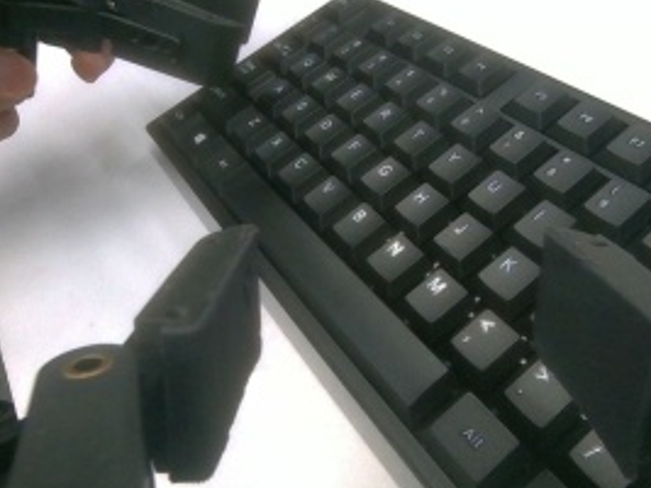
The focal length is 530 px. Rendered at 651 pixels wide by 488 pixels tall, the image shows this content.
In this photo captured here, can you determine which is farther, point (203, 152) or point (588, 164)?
point (203, 152)

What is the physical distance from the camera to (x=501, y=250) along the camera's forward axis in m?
0.16

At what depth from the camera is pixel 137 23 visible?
17.2 centimetres

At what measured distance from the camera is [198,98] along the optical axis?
0.25 m

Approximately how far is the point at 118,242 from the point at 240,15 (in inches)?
4.31

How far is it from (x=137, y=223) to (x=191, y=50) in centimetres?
8.8

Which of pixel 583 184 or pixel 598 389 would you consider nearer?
pixel 598 389

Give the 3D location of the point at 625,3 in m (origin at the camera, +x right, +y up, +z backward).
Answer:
(0.139, 0.111, -0.234)

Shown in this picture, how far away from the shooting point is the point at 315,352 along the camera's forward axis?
173mm

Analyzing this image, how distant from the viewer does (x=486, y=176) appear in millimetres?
173

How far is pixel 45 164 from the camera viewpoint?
28.4 centimetres

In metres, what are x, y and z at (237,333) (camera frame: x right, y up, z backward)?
(-0.014, -0.014, -0.084)

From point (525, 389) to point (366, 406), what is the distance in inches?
1.64

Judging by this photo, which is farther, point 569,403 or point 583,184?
point 583,184

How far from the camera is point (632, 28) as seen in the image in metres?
0.22

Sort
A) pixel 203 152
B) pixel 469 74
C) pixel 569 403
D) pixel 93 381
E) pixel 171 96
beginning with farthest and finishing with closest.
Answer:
pixel 171 96 > pixel 203 152 > pixel 469 74 > pixel 569 403 > pixel 93 381

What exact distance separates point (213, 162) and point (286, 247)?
0.198 feet

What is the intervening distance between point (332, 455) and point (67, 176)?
20.2cm

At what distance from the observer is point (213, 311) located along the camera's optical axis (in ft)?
0.24

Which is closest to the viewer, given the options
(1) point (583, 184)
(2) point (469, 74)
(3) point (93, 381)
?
(3) point (93, 381)

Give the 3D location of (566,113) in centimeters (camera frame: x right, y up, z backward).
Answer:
(8.1, 4.4, -17.3)

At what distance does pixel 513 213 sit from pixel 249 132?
0.11m

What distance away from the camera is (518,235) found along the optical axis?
0.503ft
